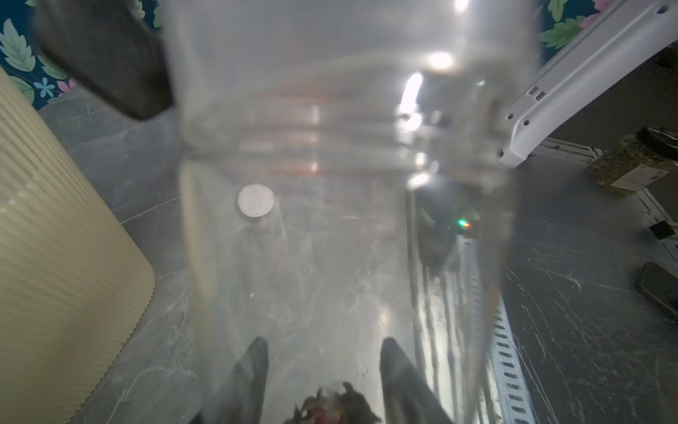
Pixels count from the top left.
(1) Is it pixel (102, 330) or pixel (72, 203) that's farther from the camera?
Solution: pixel (102, 330)
(2) Which object lies further away from the lens, pixel (93, 306) or pixel (572, 178)?
Solution: pixel (572, 178)
(3) delta depth pixel (518, 349) vs pixel (200, 365), in meters? Number only.
Solution: 0.064
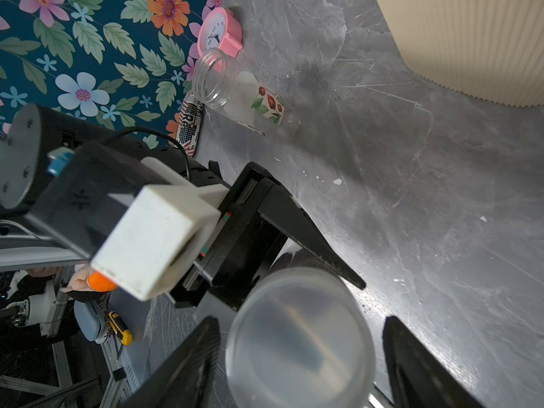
(4) Is it the printed can at (190, 122) or the wider jar at (218, 85) that's farther from the camera?
Solution: printed can
(5) Which object lies further away from the lens, pixel (497, 314) or pixel (541, 43)?
Solution: pixel (497, 314)
(6) delta depth pixel (449, 187) vs pixel (235, 253), in meters? Number only.
Solution: 0.093
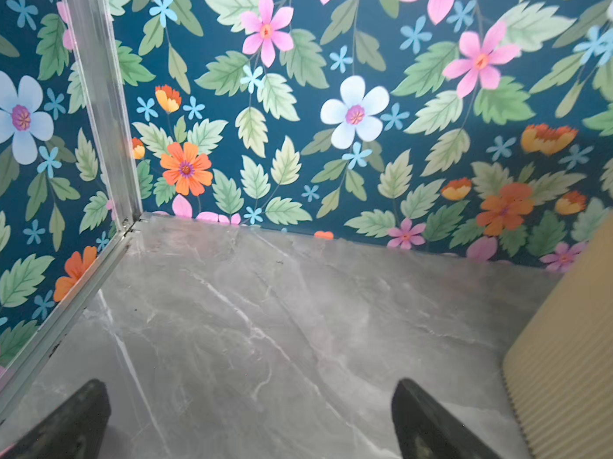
(7) Is it pixel (366, 239) or the bare table at (259, 327) that's farther from the camera?
Solution: pixel (366, 239)
(8) Which object lies further away from the lens, pixel (40, 276) or pixel (52, 365)?
Solution: pixel (40, 276)
